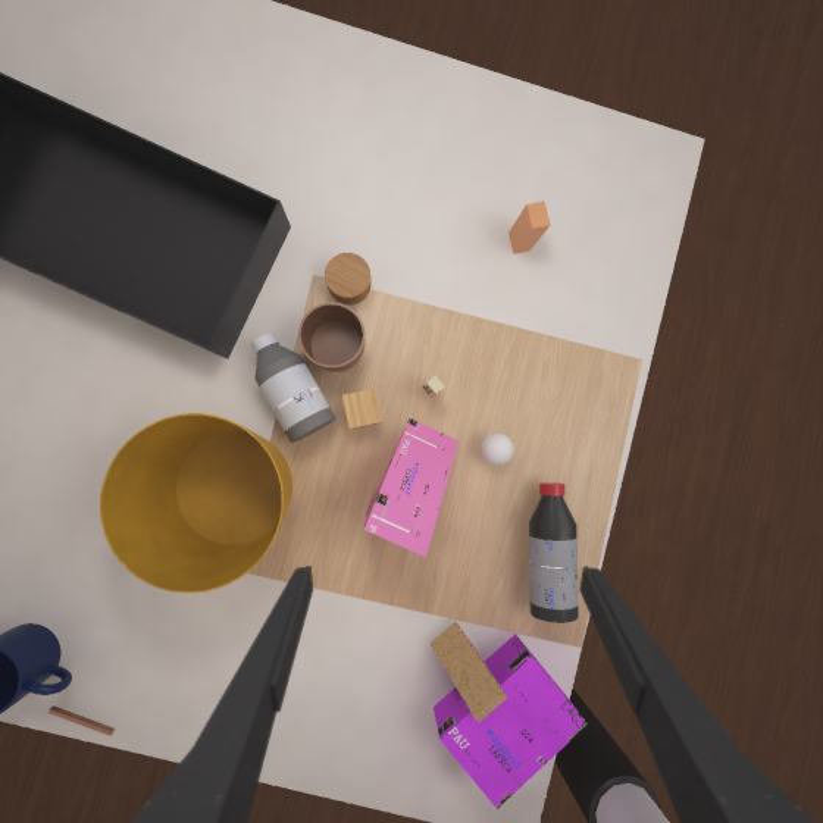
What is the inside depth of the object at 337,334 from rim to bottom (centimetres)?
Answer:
6 centimetres
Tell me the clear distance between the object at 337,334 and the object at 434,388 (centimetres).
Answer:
8 centimetres
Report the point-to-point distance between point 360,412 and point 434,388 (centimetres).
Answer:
9 centimetres
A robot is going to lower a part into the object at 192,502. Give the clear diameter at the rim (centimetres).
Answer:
17 centimetres
